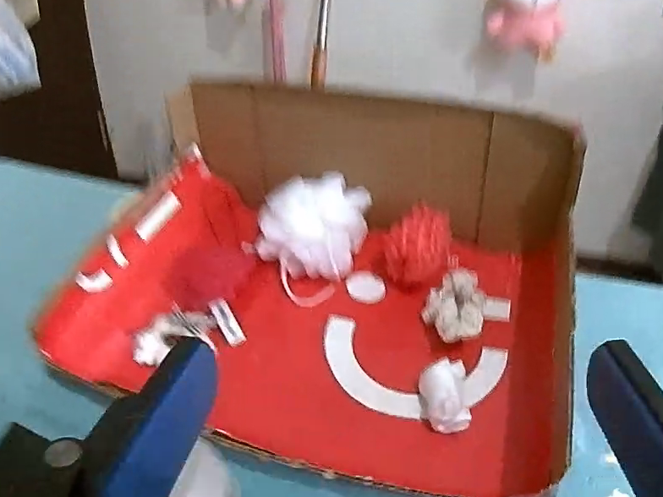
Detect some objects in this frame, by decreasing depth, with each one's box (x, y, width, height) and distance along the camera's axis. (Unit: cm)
1. crumpled white tissue: [256, 173, 114, 108]; 41.5 cm
2. red mesh bath sponge: [383, 204, 69, 83]; 39.9 cm
3. crumpled white plastic: [133, 311, 83, 56]; 34.1 cm
4. crumpled white plastic: [419, 359, 53, 75]; 31.0 cm

